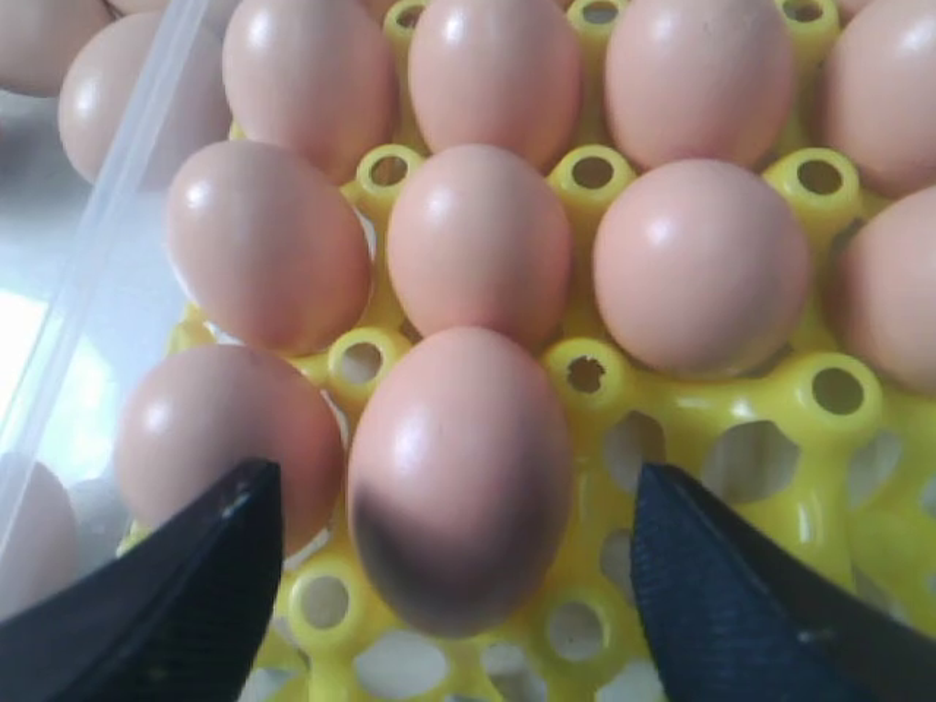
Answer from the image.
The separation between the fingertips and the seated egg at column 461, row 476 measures 1.0 centimeters.
